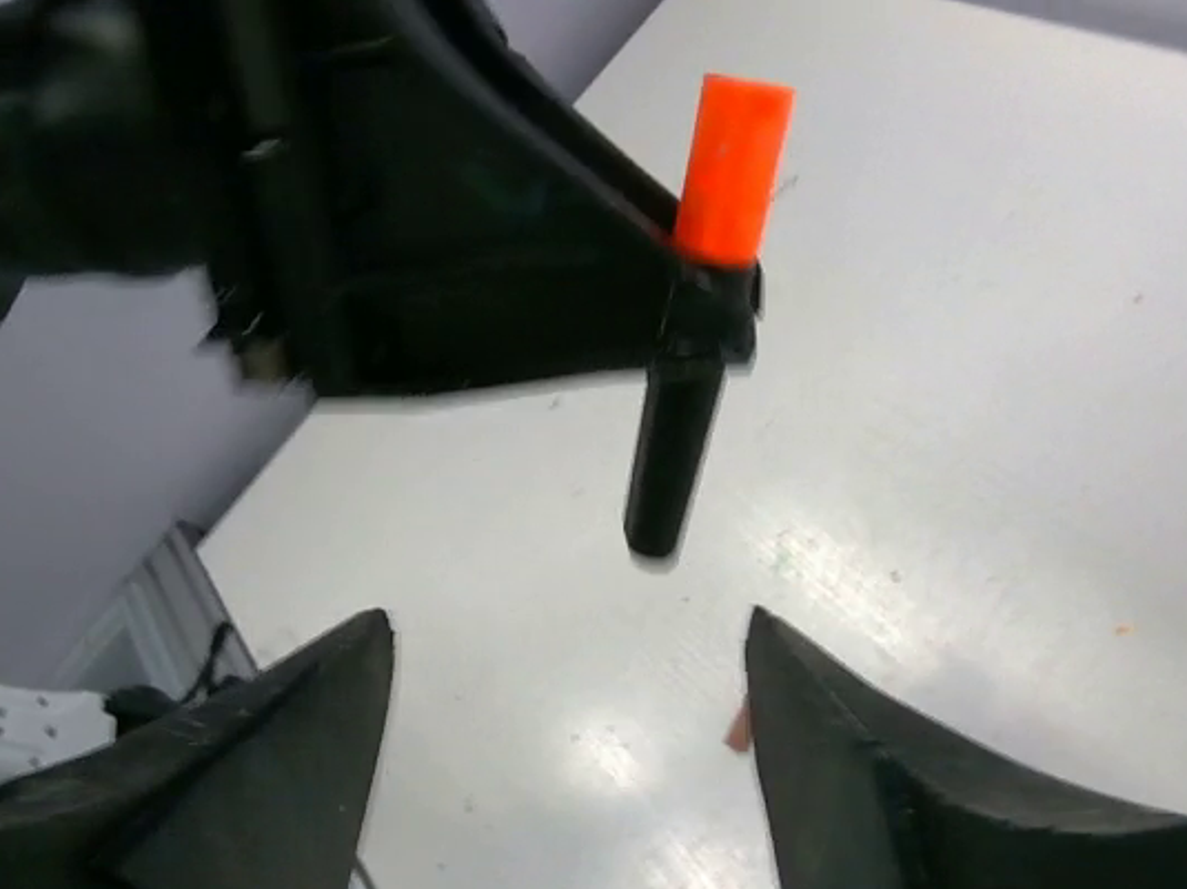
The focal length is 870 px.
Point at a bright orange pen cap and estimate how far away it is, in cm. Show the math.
Location: (744, 114)
Endpoints: (687, 163), (772, 179)
Size in pixels = √((772 − 687)² + (179 − 163)²) = 86 px
True size ≈ 1.5 cm
Distance = focal length × true size / size in pixels = 870 × 1.5 / 86 = 15.2 cm
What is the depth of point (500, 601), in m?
0.59
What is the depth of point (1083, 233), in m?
0.48
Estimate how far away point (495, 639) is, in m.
0.58
